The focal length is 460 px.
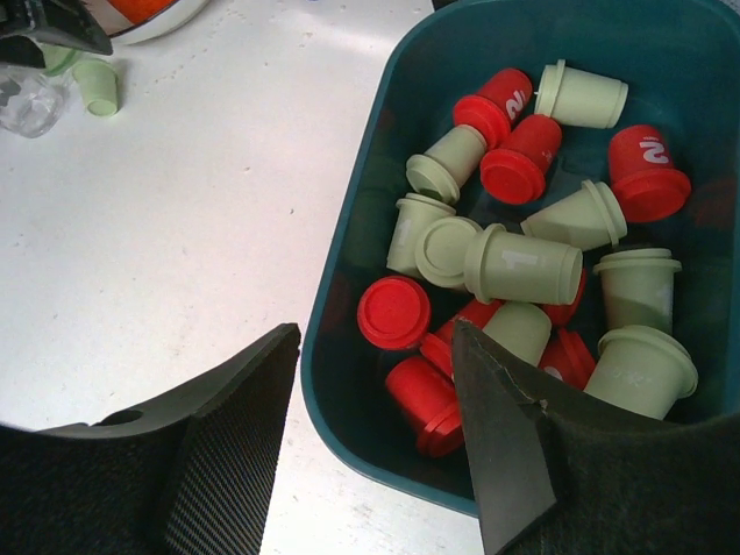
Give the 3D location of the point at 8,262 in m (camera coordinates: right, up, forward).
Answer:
(-0.313, 0.013, 0.395)

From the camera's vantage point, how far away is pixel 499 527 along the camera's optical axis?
9.3 cm

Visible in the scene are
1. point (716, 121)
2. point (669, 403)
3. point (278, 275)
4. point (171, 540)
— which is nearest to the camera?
point (171, 540)

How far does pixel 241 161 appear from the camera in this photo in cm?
34.5

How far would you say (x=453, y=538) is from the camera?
0.221m

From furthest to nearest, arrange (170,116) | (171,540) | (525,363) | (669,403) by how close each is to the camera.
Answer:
(170,116) → (669,403) → (525,363) → (171,540)

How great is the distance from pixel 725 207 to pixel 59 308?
0.428 meters

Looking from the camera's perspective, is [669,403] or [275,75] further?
[275,75]

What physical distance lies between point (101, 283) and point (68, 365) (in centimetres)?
6.5

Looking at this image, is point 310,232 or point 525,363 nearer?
point 525,363

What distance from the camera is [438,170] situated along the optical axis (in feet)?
0.822

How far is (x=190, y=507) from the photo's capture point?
0.223 ft

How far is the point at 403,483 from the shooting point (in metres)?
0.171

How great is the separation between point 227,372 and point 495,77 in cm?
23.9

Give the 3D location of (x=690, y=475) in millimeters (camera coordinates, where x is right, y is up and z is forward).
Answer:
(30, -18, 42)

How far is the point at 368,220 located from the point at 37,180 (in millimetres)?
358

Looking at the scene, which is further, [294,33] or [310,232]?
[294,33]

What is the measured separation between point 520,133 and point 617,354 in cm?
12.9

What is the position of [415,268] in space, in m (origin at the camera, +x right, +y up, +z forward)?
(0.024, 0.005, 0.242)

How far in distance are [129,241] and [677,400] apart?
0.366 meters

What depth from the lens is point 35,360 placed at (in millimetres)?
348

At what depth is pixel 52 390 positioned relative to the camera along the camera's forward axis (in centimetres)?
33.4

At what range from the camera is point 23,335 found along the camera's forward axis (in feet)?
1.184
